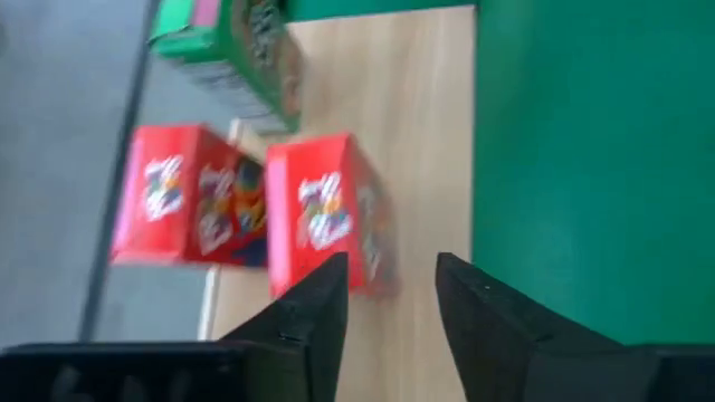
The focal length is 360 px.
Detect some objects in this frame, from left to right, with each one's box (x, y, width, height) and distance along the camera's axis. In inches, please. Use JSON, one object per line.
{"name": "red box", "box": [111, 125, 156, 141], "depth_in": 6.9}
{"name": "green box", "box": [151, 0, 152, 133], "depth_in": 8.6}
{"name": "red box", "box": [266, 133, 132, 163], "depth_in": 6.1}

